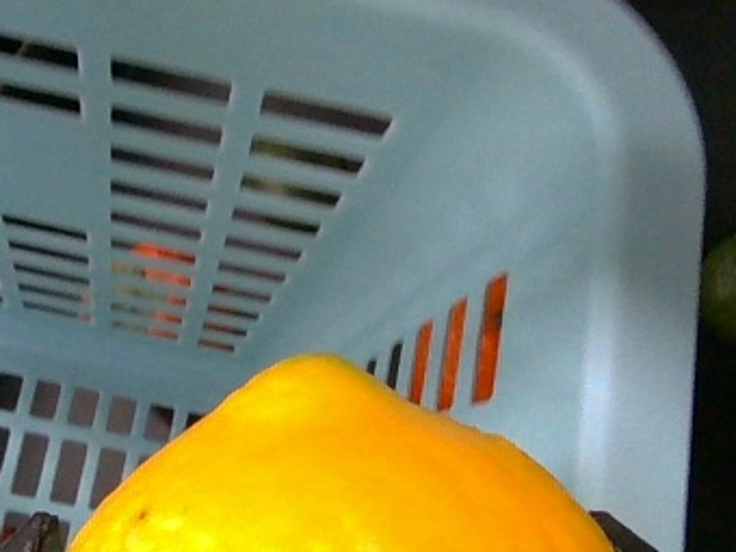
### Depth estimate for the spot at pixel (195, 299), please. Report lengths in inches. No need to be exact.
10 in

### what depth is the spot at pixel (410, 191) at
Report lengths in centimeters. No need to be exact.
19 cm

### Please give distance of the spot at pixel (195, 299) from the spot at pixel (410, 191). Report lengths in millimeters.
93 mm

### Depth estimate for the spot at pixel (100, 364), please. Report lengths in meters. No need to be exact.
0.29 m

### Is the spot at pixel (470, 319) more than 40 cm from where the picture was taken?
no

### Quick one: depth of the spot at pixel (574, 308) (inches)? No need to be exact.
6 in

